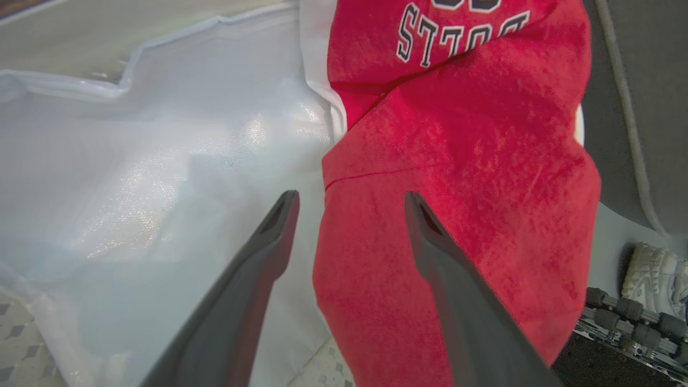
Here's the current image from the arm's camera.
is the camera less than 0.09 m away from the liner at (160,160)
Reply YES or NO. NO.
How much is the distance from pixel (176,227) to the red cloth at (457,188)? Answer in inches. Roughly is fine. 7
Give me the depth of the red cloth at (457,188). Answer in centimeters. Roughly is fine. 15
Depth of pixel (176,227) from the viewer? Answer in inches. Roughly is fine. 7
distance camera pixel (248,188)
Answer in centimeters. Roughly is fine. 19
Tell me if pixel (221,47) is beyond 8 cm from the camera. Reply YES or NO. YES.
